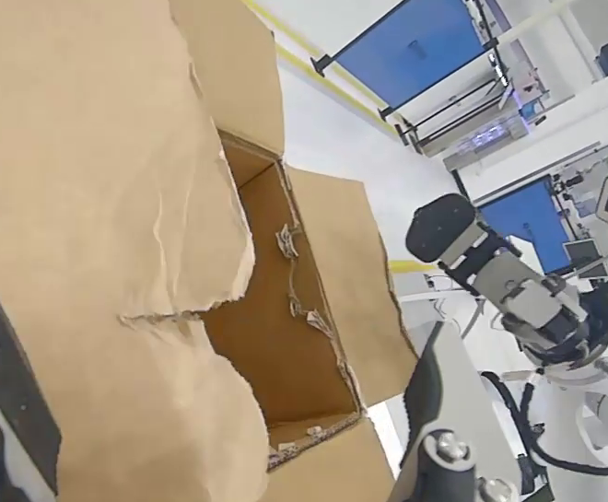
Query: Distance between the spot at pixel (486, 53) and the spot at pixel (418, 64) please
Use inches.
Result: approximately 25.4 inches
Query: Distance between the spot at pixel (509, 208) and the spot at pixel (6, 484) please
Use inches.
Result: approximately 261.1 inches
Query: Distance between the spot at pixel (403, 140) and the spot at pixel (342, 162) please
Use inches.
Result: approximately 77.3 inches
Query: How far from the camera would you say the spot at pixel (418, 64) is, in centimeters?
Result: approximately 422.1 centimeters
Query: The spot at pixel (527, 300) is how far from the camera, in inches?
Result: approximately 13.8 inches
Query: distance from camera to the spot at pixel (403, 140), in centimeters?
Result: approximately 505.3 centimeters
